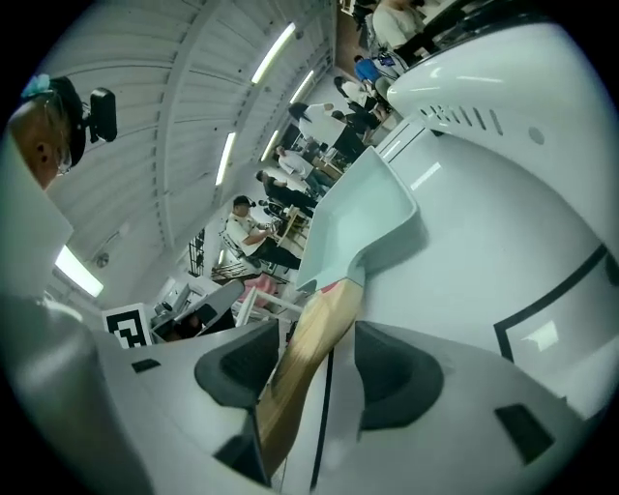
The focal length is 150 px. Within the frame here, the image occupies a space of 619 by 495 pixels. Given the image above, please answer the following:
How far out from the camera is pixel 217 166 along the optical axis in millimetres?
3097

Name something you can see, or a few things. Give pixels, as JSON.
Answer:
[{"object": "pan", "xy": [363, 218]}, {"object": "handle", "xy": [314, 329]}]

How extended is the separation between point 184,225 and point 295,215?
3351 mm

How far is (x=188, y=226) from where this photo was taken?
3.269m

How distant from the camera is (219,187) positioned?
12.149 ft

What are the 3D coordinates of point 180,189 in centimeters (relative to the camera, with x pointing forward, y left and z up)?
(226.1, 268.0, 121.7)

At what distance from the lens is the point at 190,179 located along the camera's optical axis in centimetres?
238.1

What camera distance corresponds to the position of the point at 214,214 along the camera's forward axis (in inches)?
155.18

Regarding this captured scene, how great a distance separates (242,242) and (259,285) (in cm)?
176.7

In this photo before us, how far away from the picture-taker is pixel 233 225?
1842 millimetres

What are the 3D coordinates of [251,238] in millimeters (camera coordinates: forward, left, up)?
(1878, 805, 151)

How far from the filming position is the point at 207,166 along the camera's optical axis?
2710 millimetres

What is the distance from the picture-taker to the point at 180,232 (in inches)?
118.58
